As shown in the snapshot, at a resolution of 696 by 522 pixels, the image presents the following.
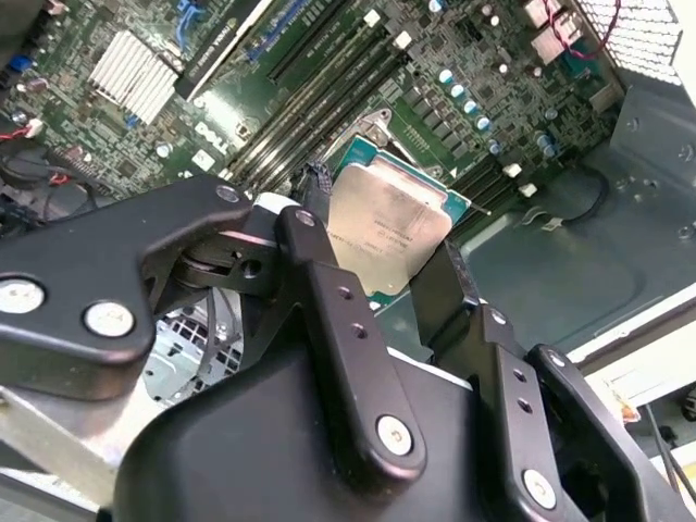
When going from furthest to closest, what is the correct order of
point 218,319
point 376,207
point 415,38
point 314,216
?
1. point 218,319
2. point 415,38
3. point 376,207
4. point 314,216

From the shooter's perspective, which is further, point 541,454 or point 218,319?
point 218,319

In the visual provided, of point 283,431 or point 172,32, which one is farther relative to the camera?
point 172,32

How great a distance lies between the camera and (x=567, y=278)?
0.246m

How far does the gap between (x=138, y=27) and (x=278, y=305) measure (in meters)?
0.254

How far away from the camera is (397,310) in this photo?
1.171 ft

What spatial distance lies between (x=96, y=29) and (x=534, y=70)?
0.905 feet

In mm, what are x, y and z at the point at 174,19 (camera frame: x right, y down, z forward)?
(-106, -147, 263)

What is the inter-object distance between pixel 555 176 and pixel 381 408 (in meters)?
0.299

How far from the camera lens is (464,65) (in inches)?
10.83

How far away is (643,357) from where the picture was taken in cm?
20.4

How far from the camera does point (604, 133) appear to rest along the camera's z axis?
296mm

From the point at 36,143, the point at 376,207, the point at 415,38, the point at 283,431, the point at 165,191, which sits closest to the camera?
the point at 283,431

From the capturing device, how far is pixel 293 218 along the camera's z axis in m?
0.111

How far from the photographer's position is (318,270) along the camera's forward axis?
3.59 inches

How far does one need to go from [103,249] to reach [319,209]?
2.56 inches

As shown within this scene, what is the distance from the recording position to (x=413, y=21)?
0.261 metres

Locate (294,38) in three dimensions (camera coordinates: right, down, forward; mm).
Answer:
(-33, -137, 268)

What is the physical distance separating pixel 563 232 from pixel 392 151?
12.6cm

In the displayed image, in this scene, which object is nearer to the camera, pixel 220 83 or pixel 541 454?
pixel 541 454

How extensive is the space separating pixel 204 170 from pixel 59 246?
26.1 centimetres

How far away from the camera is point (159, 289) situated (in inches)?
3.69

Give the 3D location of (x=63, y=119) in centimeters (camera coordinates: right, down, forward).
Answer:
(-19.7, -9.6, 29.7)
